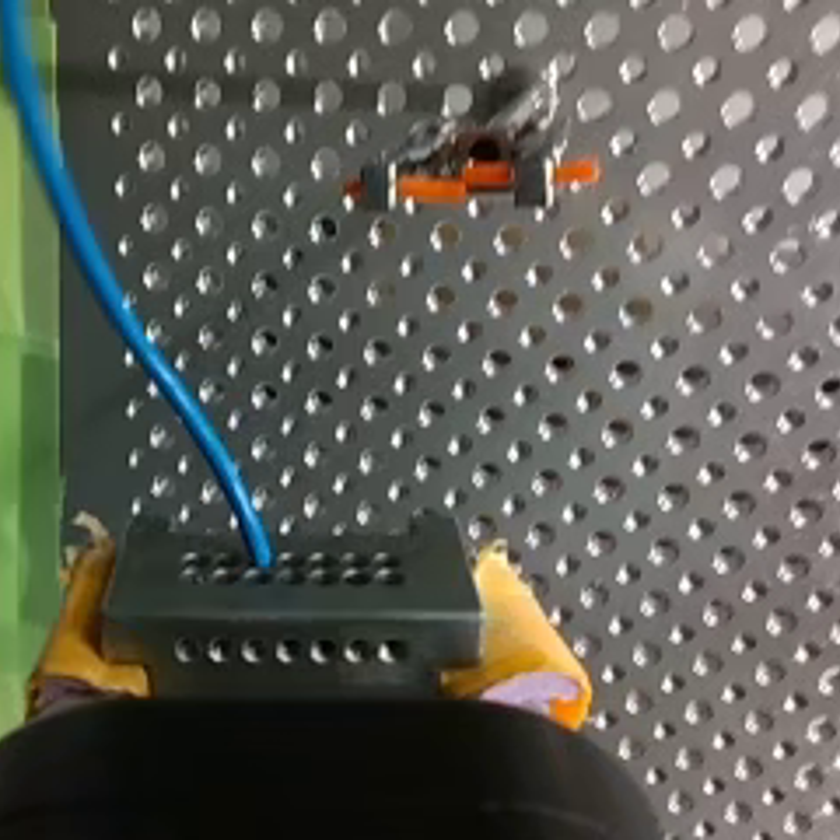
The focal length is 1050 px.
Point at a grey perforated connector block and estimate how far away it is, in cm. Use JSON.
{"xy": [292, 593], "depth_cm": 11.6}
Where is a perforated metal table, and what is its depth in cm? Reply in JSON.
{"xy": [754, 435], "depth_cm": 33.7}
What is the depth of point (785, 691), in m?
0.364
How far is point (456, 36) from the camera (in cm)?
31.5
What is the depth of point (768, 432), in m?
0.333
